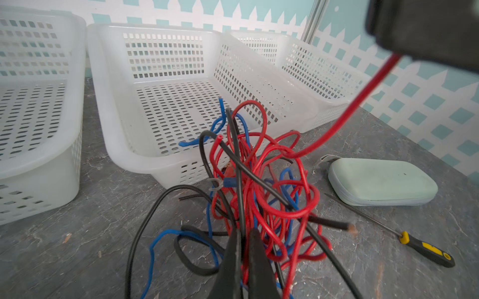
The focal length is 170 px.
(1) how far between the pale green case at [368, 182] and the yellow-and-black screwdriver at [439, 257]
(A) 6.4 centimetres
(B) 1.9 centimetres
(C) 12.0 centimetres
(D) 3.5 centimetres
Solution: C
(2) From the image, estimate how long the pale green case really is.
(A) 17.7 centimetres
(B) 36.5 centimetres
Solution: A
